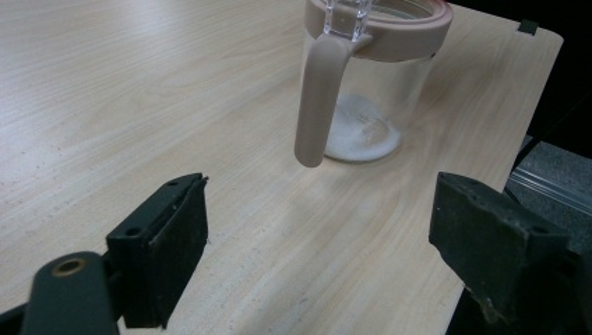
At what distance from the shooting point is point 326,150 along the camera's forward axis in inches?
7.88

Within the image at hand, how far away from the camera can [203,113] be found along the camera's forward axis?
229mm

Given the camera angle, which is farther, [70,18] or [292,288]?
[70,18]

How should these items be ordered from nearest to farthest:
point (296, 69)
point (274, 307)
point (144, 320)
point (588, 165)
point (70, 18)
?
point (144, 320) < point (274, 307) < point (296, 69) < point (70, 18) < point (588, 165)

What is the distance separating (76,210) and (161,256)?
0.132 meters

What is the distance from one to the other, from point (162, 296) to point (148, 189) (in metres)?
0.124

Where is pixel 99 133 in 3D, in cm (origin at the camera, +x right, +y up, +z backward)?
(-13.5, 2.4, -20.7)

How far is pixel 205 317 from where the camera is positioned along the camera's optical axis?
0.436 ft

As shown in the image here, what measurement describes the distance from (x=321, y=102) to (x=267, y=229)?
0.074 metres

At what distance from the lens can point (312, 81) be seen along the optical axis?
0.136 m

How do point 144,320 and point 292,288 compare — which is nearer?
point 144,320

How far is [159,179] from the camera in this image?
0.184 m

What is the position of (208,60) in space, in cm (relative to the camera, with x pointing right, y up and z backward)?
(-8.2, 10.1, -28.5)

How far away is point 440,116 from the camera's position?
0.821ft

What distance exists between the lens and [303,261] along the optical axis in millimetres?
154

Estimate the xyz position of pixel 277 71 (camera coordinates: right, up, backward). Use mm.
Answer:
(-18, 89, -280)

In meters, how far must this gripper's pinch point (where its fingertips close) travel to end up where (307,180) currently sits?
0.078

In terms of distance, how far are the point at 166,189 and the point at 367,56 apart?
112 millimetres

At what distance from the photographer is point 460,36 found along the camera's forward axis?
37.0 cm

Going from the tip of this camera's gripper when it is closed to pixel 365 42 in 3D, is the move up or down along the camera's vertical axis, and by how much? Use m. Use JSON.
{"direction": "up", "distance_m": 0.065}

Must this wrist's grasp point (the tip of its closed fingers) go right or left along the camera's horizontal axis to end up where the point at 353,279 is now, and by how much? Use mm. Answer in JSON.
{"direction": "right", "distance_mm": 19}

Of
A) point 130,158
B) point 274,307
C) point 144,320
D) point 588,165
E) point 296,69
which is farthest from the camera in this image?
point 588,165

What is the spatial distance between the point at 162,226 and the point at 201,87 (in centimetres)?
20.8

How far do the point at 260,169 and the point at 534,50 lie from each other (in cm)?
37.3

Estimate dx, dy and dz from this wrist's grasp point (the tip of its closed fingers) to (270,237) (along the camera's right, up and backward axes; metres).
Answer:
(-0.023, -0.030, -0.049)

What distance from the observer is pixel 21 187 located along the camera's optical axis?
0.172m

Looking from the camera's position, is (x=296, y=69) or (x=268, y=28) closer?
(x=296, y=69)
